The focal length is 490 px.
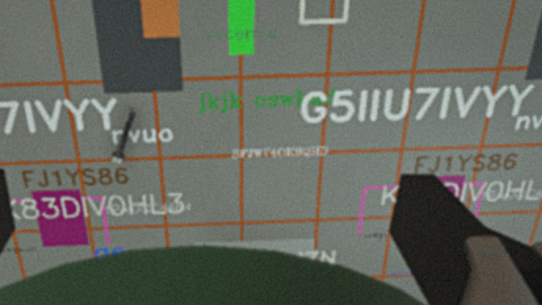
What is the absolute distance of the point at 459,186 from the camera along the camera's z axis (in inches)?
9.42

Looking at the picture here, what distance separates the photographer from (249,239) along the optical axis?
0.239 meters

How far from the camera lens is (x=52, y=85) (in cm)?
19.3

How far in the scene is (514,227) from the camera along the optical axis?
254 millimetres

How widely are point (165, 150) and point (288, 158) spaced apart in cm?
5.4

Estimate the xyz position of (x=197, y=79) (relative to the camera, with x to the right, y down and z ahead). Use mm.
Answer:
(-31, -30, 200)

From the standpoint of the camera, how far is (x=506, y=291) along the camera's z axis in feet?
0.297

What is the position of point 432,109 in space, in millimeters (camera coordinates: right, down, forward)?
(69, -19, 220)

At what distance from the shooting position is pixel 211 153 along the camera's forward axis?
21.6 centimetres

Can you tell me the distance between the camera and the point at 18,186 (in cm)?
21.1

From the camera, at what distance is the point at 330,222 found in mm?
240
